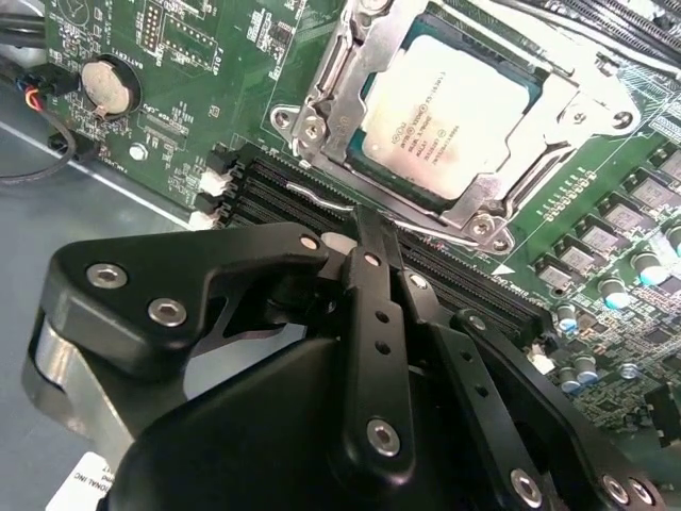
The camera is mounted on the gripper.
far object the point at (284,188) vs the point at (599,138): point at (284,188)
the point at (47,449) z distance from camera (mm): 113
closest to lens, the point at (35,92) or the point at (139,275): point at (139,275)
larger camera distance the point at (450,65) or the point at (161,340): point at (450,65)
Euclidean distance the point at (161,340) to the point at (35,92) (mm): 142
Euclidean the point at (284,188)–the point at (47,449) (mm): 112
